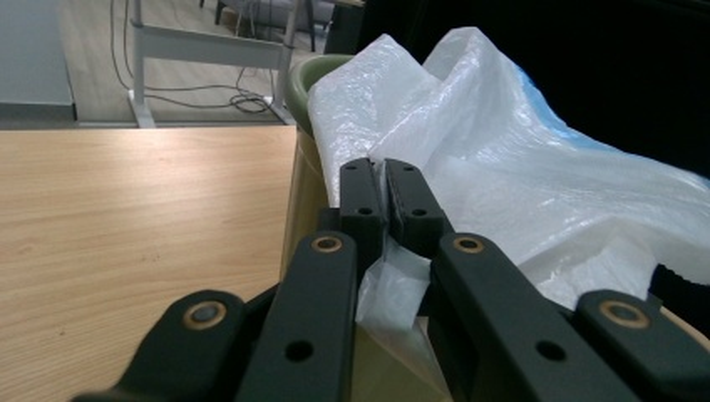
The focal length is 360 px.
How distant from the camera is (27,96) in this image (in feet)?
4.634

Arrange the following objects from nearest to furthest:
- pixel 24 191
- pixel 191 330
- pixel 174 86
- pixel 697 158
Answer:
1. pixel 191 330
2. pixel 24 191
3. pixel 697 158
4. pixel 174 86

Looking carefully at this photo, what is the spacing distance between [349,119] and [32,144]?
419 mm

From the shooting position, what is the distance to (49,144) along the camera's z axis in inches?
15.60

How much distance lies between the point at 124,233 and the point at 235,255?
0.325ft

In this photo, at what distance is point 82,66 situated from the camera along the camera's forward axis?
1940mm

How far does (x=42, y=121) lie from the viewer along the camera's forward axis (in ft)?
4.725

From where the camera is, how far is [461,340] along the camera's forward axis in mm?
68

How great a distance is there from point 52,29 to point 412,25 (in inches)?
54.85

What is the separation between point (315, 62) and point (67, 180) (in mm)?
300

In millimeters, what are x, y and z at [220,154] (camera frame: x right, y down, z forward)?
(-176, -60, 479)

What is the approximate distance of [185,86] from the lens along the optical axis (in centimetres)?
211.5

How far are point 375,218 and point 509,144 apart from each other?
11.4 cm

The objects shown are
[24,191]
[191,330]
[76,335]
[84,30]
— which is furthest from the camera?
[84,30]

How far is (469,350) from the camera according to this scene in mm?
65

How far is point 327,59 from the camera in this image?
0.242 meters

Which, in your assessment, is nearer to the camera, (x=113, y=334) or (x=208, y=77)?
(x=113, y=334)

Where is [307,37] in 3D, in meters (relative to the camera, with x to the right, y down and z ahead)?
(-0.481, -1.704, 3.789)

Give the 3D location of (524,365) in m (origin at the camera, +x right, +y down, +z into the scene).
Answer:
(0.022, 0.021, 0.046)

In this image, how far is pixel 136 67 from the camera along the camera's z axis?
5.362 feet

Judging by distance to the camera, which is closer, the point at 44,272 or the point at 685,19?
the point at 44,272

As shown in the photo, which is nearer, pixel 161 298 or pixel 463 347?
pixel 463 347

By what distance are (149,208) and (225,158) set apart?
13.5 centimetres
